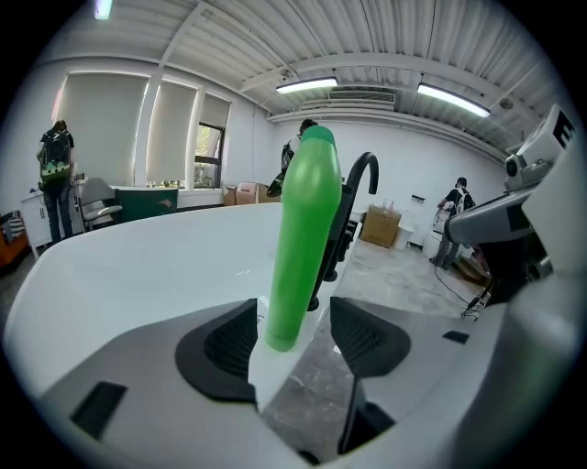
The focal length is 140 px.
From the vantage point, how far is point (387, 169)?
2393 mm

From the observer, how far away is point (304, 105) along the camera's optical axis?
99.29 inches

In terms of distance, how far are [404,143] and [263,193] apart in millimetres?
3055

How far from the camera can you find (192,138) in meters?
1.976

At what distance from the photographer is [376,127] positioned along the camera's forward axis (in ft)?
7.353

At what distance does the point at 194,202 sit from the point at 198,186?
0.457m

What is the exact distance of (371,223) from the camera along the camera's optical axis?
2211 millimetres

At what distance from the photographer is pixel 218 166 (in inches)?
111.00

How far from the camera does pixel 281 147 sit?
3.447 meters

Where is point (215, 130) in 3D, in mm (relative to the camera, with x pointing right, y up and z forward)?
(-1742, 2274, 2394)

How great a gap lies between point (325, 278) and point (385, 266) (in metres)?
1.724

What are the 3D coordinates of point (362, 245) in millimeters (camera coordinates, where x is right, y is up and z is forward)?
(1112, -211, 2090)

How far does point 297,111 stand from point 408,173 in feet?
9.151

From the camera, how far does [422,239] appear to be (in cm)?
233.2

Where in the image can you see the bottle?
(306, 229)

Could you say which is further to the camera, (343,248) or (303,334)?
(343,248)

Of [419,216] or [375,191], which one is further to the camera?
[419,216]

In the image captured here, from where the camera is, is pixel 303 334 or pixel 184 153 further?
pixel 184 153
